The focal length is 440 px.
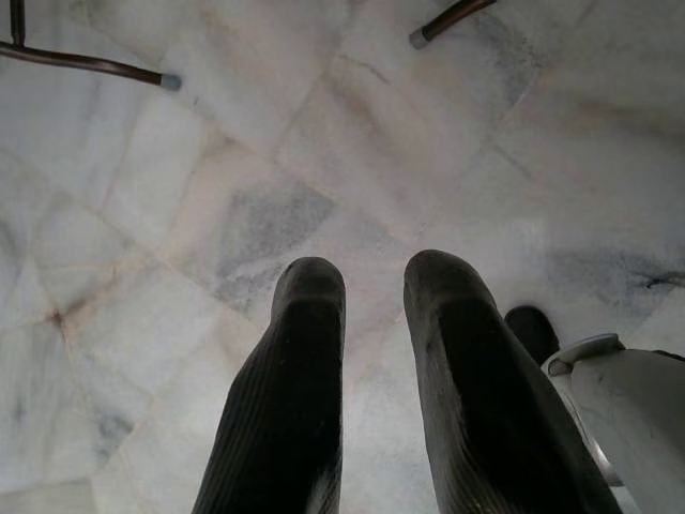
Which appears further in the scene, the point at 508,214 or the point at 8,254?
the point at 8,254

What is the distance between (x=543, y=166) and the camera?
0.62 metres

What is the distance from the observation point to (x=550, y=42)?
0.61 meters

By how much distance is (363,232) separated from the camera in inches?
26.88

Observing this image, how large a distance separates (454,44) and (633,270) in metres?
0.41

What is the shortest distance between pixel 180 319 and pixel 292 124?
15.45 inches

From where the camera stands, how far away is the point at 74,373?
84.1 centimetres

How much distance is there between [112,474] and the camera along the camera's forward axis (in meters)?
0.83

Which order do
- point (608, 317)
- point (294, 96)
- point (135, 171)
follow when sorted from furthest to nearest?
point (135, 171) → point (294, 96) → point (608, 317)

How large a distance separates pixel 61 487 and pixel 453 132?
98.7cm

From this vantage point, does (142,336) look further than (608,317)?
Yes

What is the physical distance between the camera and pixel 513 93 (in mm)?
627

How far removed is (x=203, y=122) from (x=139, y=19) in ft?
0.83

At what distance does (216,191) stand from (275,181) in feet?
0.36

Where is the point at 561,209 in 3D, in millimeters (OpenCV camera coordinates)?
(302, -68, 614)

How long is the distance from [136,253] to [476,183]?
1.987 feet

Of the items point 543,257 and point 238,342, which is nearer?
point 543,257

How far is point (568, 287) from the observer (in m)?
0.61

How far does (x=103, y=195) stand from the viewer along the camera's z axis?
2.690 feet

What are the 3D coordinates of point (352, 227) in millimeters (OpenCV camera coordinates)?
(8, -47, 687)

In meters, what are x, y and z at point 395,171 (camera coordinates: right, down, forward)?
(0.074, -0.131, 0.668)

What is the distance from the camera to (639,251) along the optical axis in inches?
23.37

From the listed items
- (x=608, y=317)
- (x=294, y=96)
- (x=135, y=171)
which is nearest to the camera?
(x=608, y=317)
